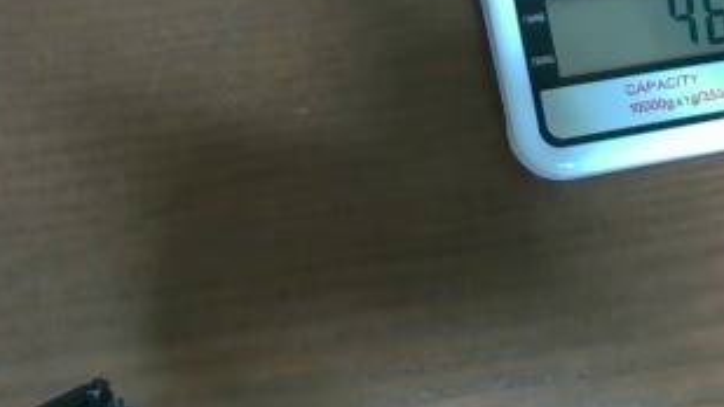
How far would I have to move to get from the surface at column 137, row 347 to the surface at column 137, row 302 in a straight line?
1.0 cm
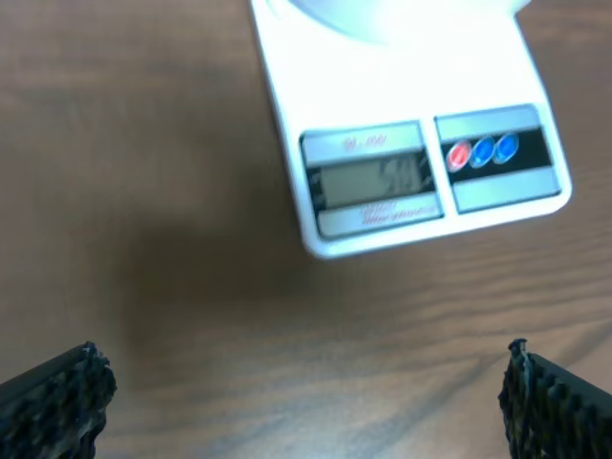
How far would I have to move to get from the surface at column 38, row 107 to the surface at column 98, row 381 in a straight line?
18.2 cm
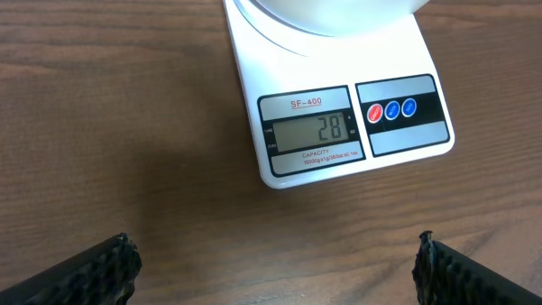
How far would I have to move to get from the surface at column 258, row 280 to the surface at column 538, row 59 in a straight line?
33.1 cm
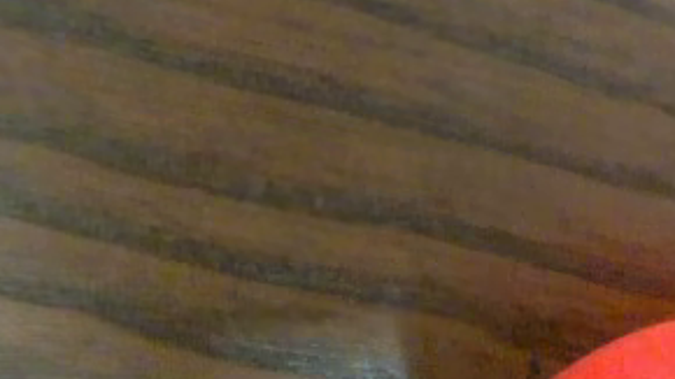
How far would I have to move to get from the surface at column 522, row 291 to the surface at column 522, row 105 in a straight line?
2.4 cm
